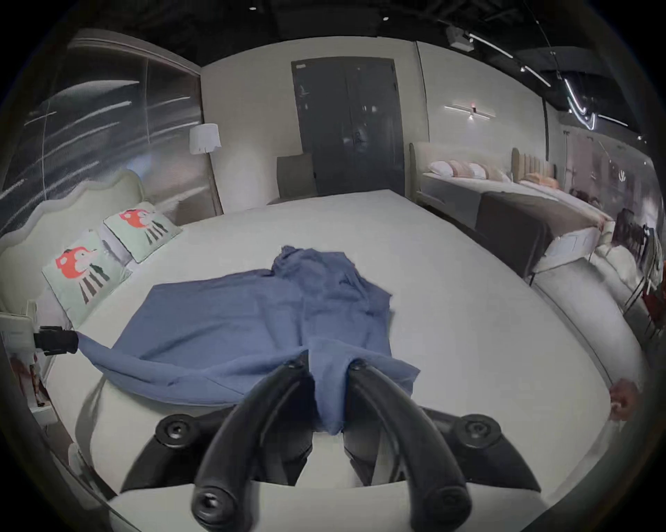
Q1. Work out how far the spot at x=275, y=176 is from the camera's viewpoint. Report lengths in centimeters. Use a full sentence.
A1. The camera is separated from the spot at x=275, y=176 by 250.7 cm.

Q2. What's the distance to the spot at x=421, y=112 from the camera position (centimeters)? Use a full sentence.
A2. Measured from the camera, the spot at x=421, y=112 is 212.3 cm away.

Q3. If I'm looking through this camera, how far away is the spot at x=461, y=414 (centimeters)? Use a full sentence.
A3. In camera coordinates, the spot at x=461, y=414 has a depth of 15.8 cm.

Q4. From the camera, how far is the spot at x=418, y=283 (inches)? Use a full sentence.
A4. The spot at x=418, y=283 appears at a camera distance of 15.0 in.

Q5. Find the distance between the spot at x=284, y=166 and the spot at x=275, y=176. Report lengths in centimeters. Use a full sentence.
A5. Between the spot at x=284, y=166 and the spot at x=275, y=176, the distance is 85.4 cm.

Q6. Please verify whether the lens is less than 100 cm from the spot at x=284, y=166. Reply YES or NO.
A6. NO

